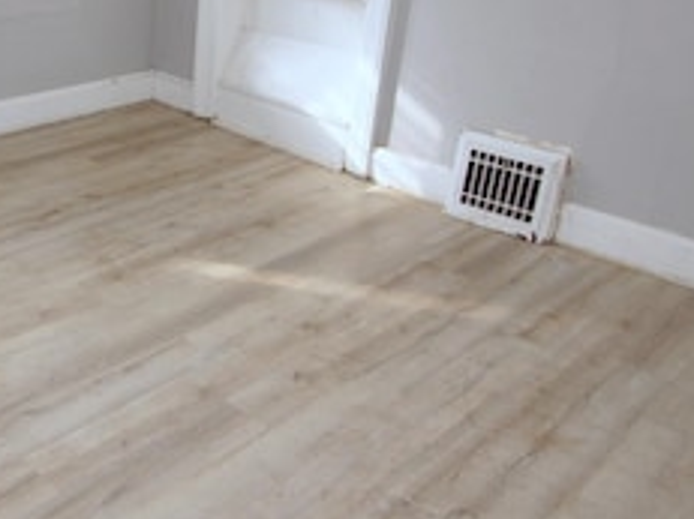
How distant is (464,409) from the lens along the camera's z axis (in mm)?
2658

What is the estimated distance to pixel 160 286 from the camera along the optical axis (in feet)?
9.75

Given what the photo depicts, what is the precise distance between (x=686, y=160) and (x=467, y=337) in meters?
1.13

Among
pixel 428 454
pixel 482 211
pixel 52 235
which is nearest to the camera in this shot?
pixel 428 454

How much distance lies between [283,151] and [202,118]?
1.92 ft

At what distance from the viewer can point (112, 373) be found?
8.10 feet

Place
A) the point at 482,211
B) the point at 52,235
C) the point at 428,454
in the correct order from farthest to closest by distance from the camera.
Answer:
the point at 482,211 → the point at 52,235 → the point at 428,454

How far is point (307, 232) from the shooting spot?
356cm

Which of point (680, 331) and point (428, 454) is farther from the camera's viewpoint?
point (680, 331)

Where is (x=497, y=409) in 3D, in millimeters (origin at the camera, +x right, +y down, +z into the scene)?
(379, 407, 2687)

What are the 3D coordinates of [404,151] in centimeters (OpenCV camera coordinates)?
(22, -50, 409)

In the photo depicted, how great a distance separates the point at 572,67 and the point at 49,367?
2.33 m

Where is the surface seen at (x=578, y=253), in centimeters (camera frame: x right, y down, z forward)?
(85, -5, 377)

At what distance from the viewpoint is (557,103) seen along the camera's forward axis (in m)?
3.68

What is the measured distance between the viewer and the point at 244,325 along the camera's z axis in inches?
112

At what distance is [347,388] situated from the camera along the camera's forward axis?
2633 millimetres

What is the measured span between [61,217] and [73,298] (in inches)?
26.1

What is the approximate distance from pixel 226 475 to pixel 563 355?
1275 mm

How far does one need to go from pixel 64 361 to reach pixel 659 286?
87.5 inches

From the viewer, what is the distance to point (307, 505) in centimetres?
217

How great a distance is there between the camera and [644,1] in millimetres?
3398

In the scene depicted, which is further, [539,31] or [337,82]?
[337,82]

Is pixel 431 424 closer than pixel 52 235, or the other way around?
pixel 431 424
